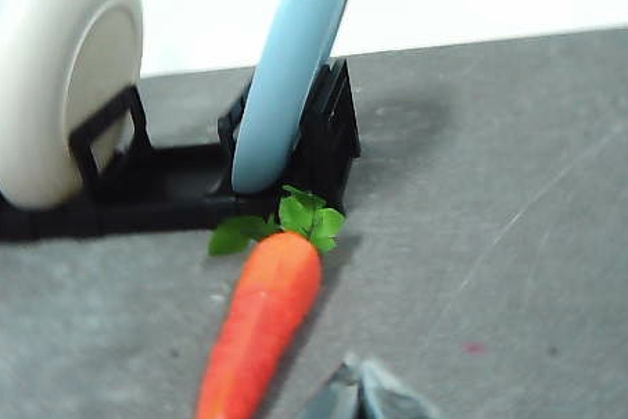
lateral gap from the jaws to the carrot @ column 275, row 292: left by 4.4 cm
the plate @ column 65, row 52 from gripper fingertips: 33.5 cm
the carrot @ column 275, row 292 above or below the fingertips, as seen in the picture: above
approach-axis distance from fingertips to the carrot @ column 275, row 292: 17.4 cm
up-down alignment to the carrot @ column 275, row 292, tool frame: down by 6.0 cm
